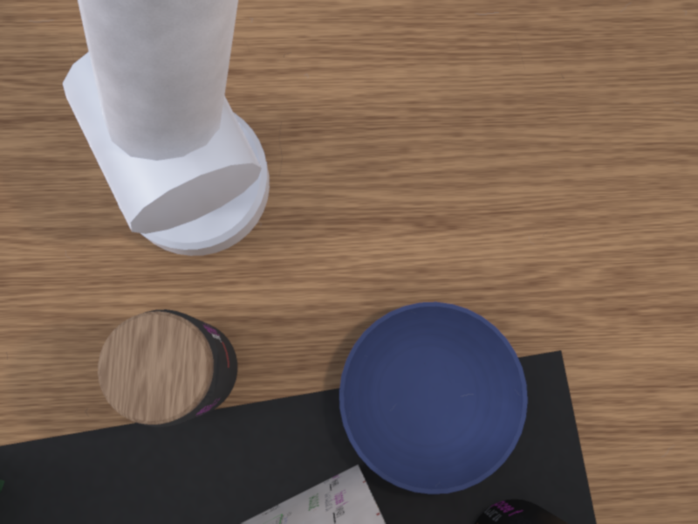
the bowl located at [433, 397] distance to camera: 21.0 inches
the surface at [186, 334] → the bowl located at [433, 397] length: 7.8 inches
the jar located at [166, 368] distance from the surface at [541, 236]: 11.5 inches
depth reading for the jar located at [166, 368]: 16.1 inches
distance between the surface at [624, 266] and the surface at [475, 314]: 5.0 inches
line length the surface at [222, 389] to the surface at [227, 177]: 5.2 inches
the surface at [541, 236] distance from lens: 22.0 inches
